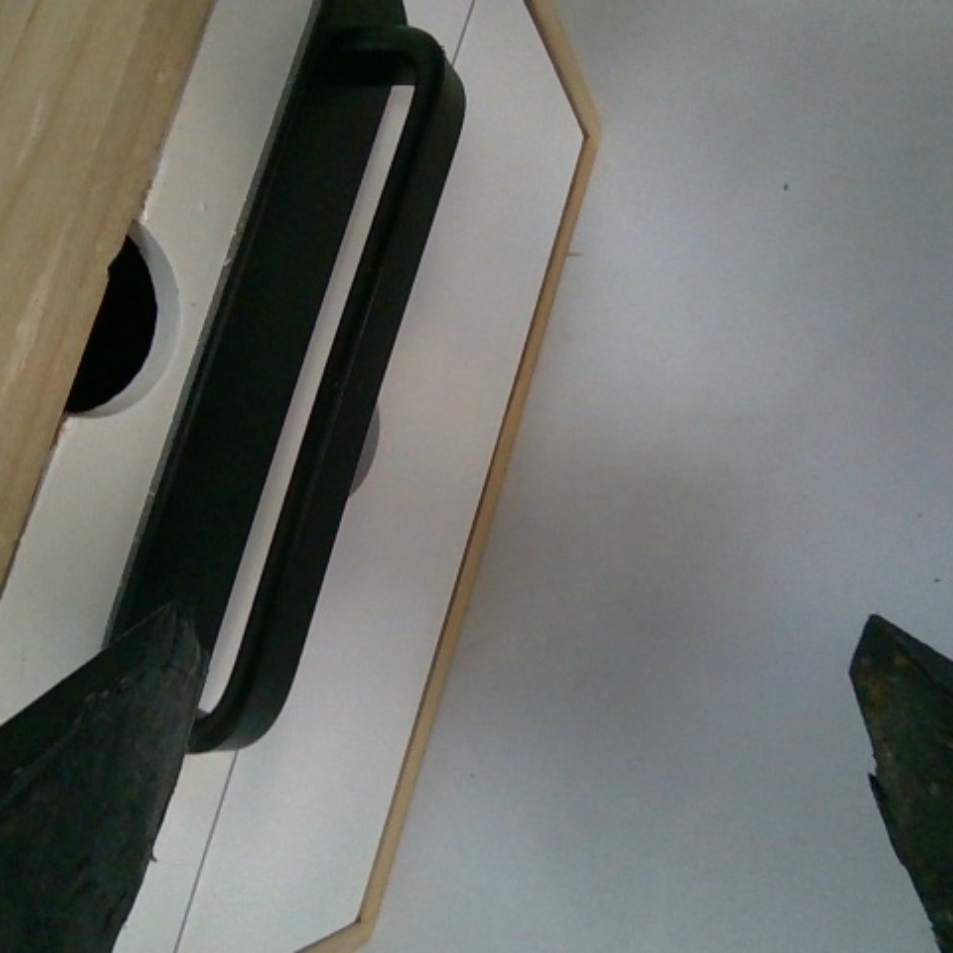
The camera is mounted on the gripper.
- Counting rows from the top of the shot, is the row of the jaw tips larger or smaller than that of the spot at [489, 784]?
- Smaller
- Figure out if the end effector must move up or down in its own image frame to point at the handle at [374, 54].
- Up
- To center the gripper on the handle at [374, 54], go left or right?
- Left
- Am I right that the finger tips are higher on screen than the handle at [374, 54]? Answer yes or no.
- No
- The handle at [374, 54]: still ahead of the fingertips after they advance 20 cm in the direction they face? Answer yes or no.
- No
